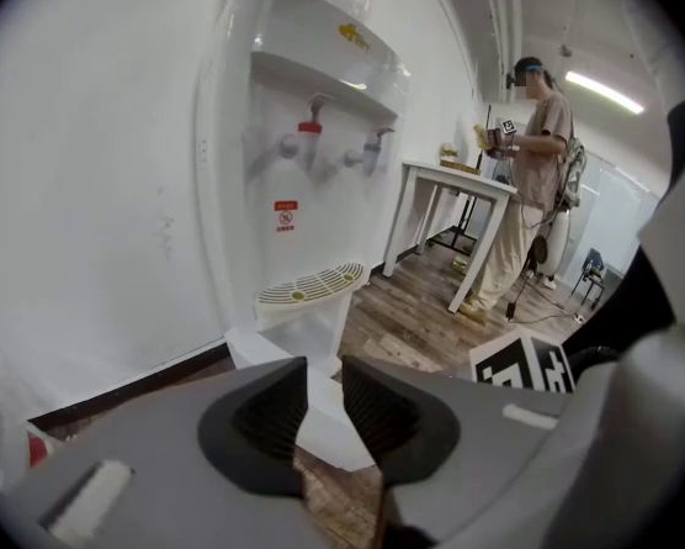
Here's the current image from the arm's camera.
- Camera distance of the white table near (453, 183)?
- 0.824 m
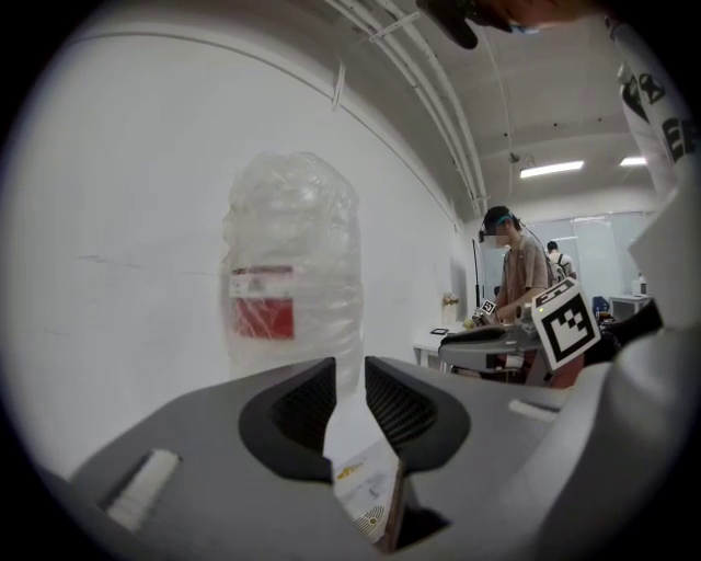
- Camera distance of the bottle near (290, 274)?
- 0.204 m
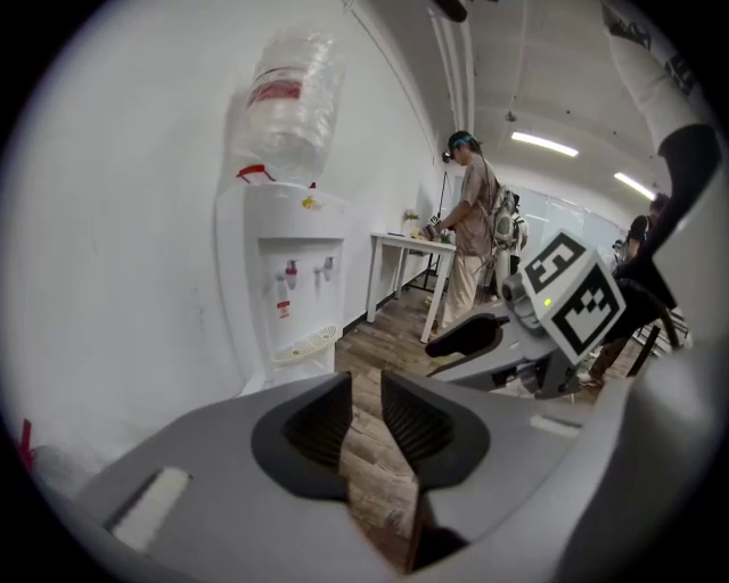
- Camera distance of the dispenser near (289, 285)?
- 0.348 m
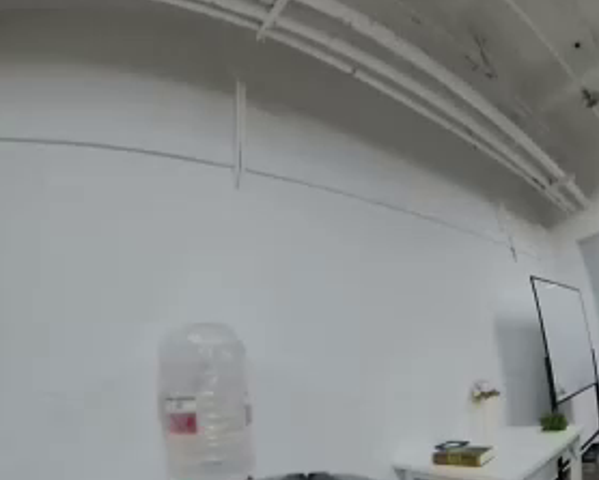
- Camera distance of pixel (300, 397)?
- 1.138 m
